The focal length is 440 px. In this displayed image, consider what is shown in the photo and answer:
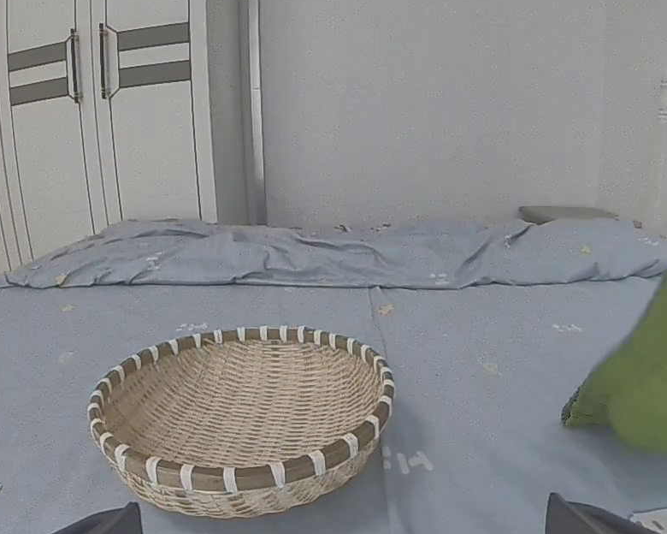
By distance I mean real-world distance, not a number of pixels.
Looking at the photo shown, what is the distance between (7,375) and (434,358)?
0.61 metres

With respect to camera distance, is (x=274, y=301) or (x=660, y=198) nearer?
(x=274, y=301)

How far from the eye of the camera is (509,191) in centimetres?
189.2

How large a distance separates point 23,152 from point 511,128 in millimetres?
1930

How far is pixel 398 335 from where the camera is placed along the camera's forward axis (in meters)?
0.66

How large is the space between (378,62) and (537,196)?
3.017 feet

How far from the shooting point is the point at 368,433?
12.36 inches

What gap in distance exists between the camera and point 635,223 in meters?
1.47

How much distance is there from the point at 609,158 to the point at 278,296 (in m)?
1.72

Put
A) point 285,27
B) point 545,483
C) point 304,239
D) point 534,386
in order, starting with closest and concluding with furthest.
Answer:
1. point 545,483
2. point 534,386
3. point 304,239
4. point 285,27

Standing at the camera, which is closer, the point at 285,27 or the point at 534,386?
the point at 534,386

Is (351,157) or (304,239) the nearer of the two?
(304,239)

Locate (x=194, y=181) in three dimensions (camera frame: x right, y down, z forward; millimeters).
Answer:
(-448, -277, 1393)

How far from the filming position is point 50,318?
74.2 cm

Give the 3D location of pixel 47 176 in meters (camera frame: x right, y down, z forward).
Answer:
(-0.991, -0.321, 1.374)

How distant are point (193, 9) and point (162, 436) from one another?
1.30 meters

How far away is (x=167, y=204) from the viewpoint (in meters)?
1.41

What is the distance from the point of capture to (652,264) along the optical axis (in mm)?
893

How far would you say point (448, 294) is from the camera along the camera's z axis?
2.710ft

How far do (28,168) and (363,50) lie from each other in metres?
1.36

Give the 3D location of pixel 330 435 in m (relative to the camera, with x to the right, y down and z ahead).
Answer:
(-0.003, 0.163, 0.414)

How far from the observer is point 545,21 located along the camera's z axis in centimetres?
169.2

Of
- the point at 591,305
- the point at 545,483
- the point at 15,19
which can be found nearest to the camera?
the point at 545,483
